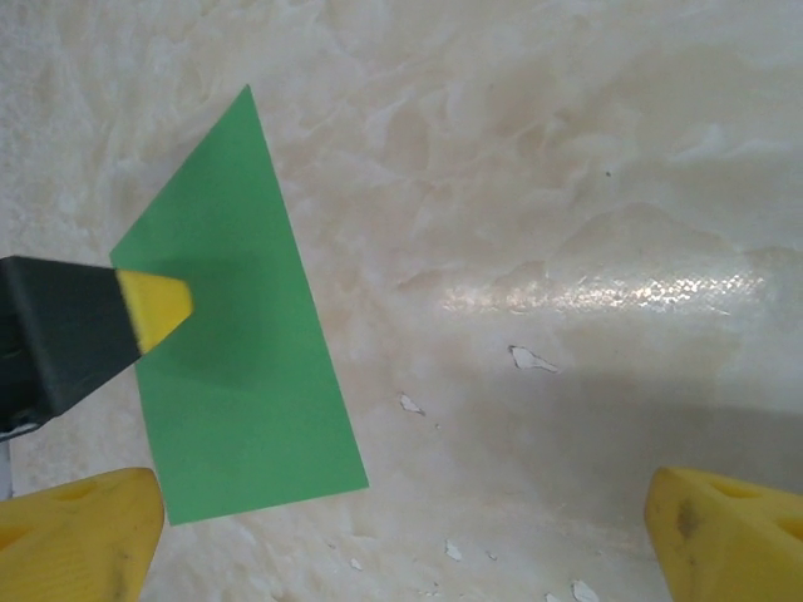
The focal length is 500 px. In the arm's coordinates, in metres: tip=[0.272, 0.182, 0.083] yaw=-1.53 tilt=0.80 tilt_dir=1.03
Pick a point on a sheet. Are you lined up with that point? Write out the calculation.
Sheet: at (232, 364)
Where the gripper would land if lowered straight down: (562, 413)
Gap right in the image ~ -0.178 m
Gap up in the image ~ -0.003 m
Image right, in the arm's axes = (cos(yaw), sin(yaw)) = (cos(-1.53), sin(-1.53)) = (0.041, -0.999)
Image up, in the arm's axes = (-sin(yaw), cos(yaw)) = (0.999, 0.041)
Move = gap right * image right + gap up * image up = -0.178 * (0.041, -0.999) + (-0.003) * (0.999, 0.041) = (-0.010, 0.178) m
New position = tip + move = (0.272, 0.182) + (-0.010, 0.178) = (0.262, 0.360) m
Distance to move = sqrt((-0.010)**2 + 0.178**2) = 0.178 m
Lined up (within 0.02 m)? 0.178 >= 0.02, so no
